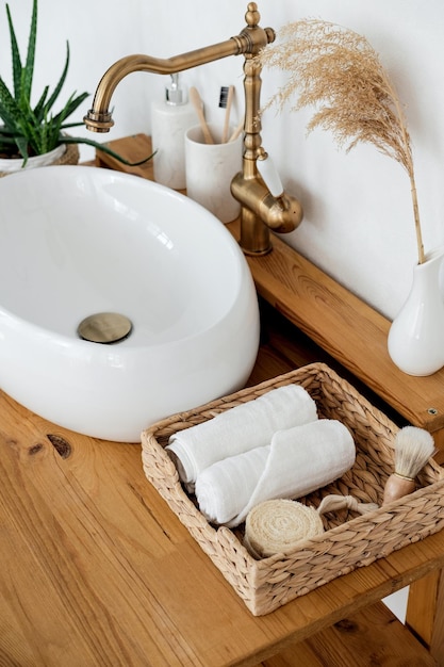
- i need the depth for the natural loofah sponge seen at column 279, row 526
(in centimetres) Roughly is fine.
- That's 125cm.
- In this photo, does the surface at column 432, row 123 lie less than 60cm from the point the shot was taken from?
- no
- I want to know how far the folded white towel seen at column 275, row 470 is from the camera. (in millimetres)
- Estimated at 1292mm.
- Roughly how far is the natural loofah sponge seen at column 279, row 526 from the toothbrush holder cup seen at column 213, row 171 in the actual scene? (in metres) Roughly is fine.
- It's about 0.54m.
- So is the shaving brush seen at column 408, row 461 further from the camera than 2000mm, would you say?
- no
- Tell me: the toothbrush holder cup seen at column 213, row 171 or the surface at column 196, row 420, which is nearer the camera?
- The surface at column 196, row 420, I think.
